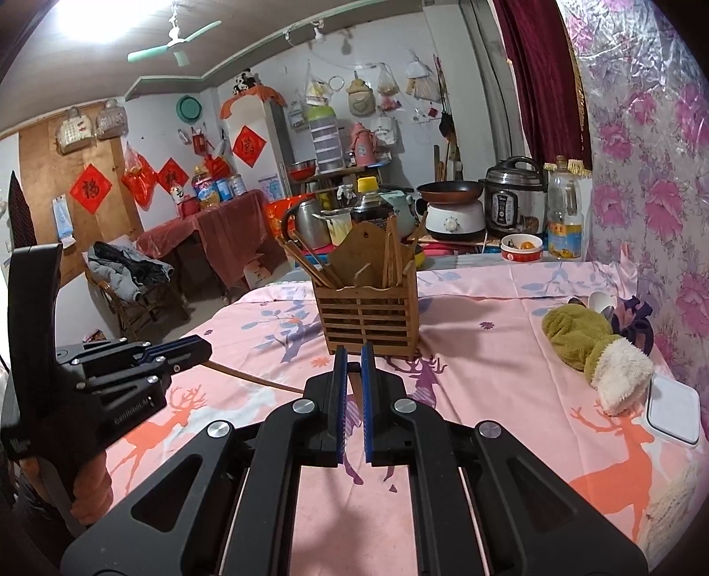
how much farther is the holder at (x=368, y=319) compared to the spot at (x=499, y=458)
about 13.5in
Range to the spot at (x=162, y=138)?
about 78.4in
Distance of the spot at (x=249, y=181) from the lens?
about 96.9in
